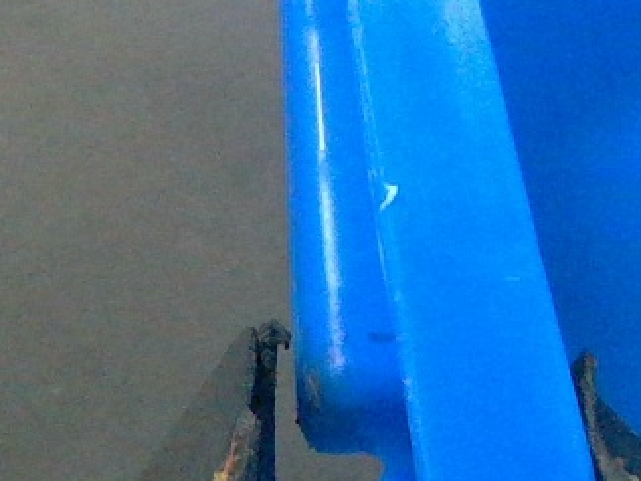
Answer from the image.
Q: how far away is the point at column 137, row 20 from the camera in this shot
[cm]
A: That's 71.3 cm.
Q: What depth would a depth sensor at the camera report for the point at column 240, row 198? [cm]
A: The point at column 240, row 198 sits about 53.1 cm away.
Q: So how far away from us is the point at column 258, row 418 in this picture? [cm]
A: About 8.9 cm from the camera.
